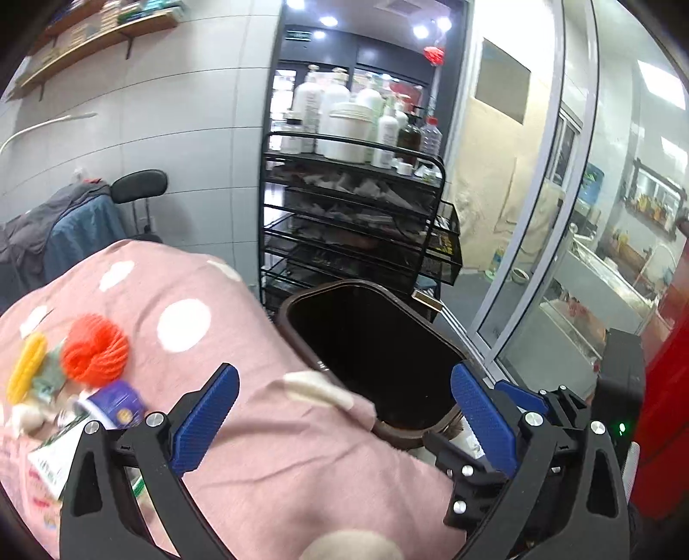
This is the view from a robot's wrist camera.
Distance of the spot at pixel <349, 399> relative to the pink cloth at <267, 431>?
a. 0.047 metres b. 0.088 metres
b. 0.088 metres
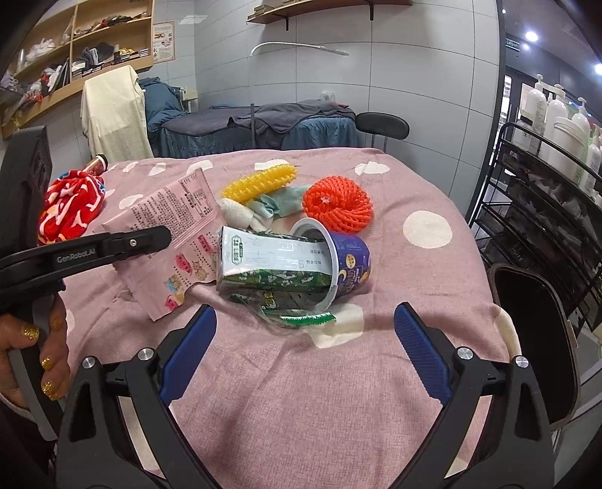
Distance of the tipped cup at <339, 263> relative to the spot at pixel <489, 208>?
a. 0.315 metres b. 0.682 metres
b. 0.682 metres
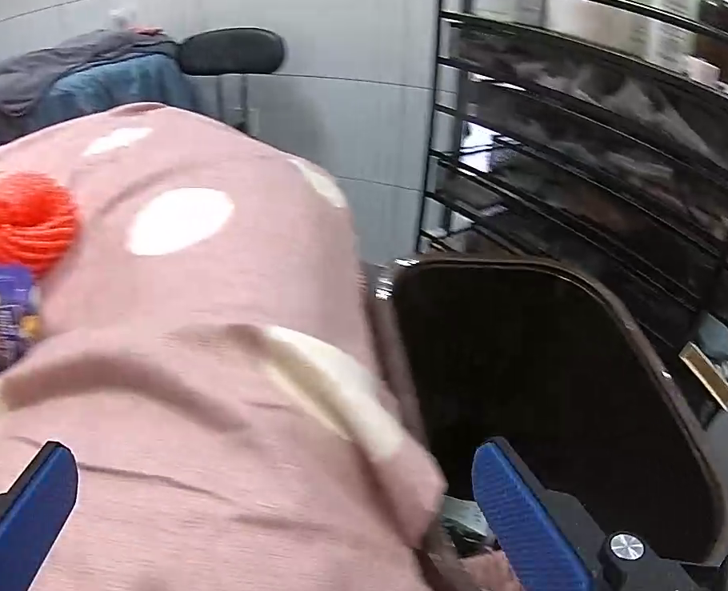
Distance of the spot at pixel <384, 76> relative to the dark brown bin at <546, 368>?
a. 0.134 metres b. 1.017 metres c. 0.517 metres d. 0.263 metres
b. 1.017 metres
